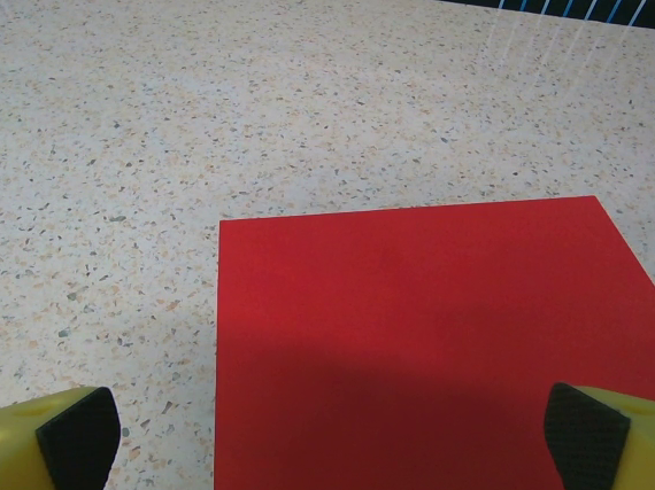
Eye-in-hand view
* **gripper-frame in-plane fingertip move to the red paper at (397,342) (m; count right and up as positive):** [0.027, -0.044]
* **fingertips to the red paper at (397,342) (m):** 0.093
